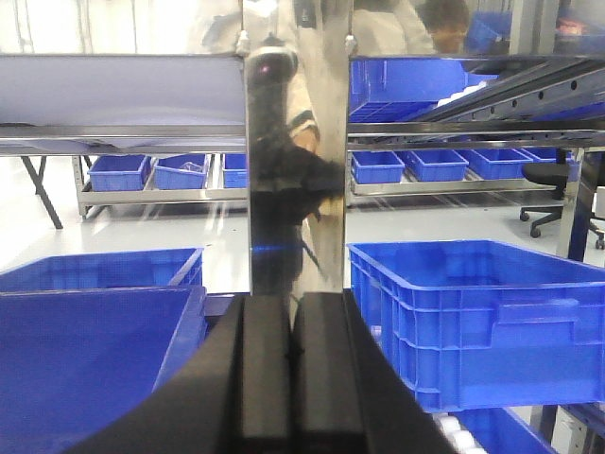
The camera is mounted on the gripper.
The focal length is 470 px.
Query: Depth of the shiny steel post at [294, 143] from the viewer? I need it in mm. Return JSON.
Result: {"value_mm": 180}
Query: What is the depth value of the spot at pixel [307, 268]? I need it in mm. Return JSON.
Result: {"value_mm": 198}
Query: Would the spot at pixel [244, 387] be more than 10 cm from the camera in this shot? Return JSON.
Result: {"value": false}
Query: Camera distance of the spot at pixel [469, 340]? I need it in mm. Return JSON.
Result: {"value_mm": 578}
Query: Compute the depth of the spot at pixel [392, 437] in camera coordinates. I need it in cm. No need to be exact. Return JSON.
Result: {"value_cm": 7}
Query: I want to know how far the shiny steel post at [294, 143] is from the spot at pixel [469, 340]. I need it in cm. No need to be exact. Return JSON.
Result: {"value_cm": 49}
